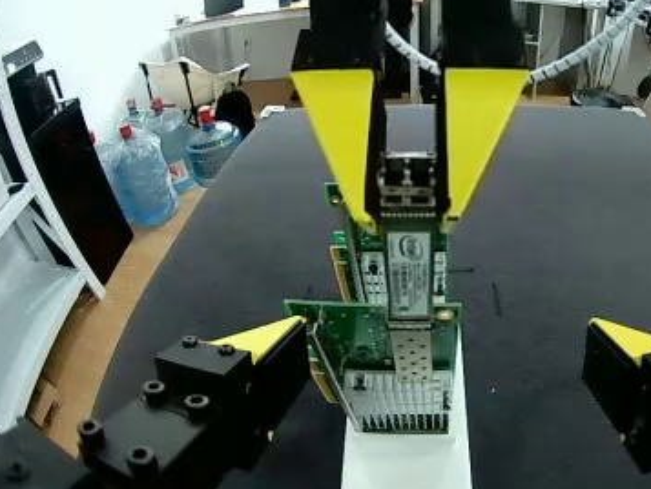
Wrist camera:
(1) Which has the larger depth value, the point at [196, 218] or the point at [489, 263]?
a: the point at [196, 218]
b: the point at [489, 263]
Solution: a
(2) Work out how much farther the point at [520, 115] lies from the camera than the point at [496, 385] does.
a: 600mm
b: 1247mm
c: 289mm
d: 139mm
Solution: c
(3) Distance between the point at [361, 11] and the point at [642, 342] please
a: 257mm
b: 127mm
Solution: b
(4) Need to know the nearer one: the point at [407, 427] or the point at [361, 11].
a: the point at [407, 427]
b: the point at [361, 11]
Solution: b
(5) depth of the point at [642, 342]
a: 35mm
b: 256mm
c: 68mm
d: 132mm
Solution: c
